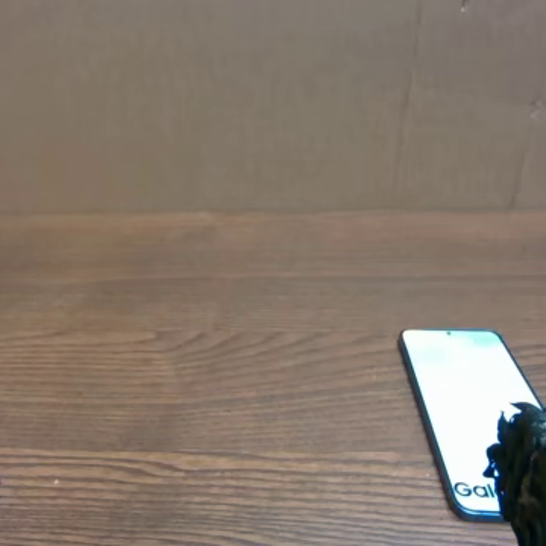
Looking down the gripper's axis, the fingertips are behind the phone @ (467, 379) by 7.9 inches.
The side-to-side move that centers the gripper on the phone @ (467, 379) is 6.4 inches to the right.
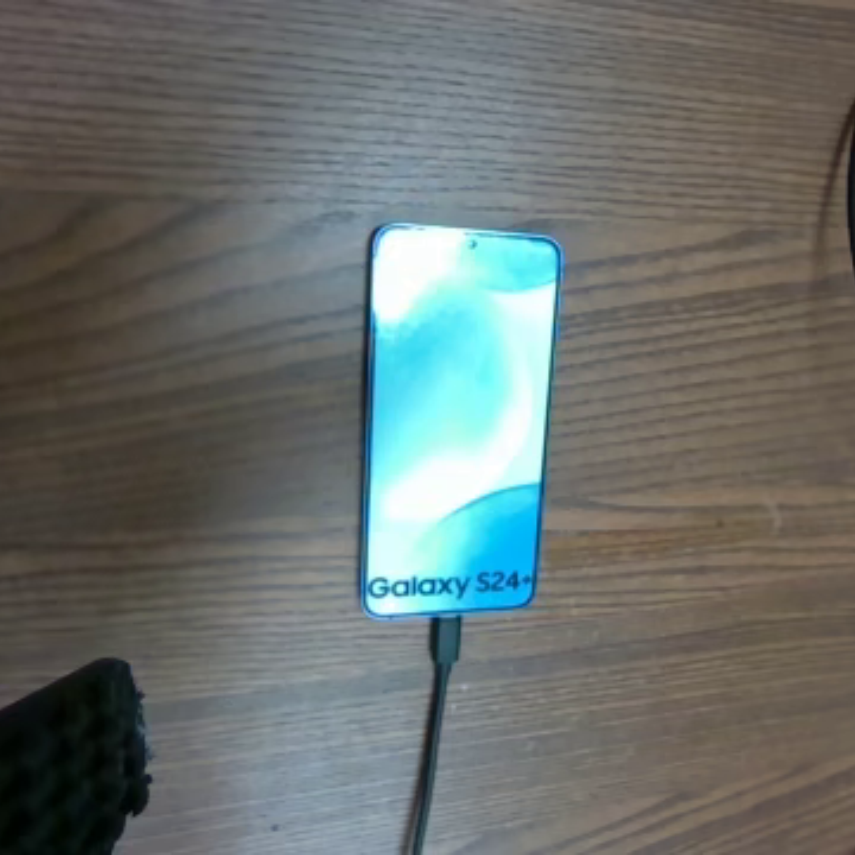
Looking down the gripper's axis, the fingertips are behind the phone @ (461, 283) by 8.8 inches.
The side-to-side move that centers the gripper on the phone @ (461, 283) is 0.8 inches to the left.
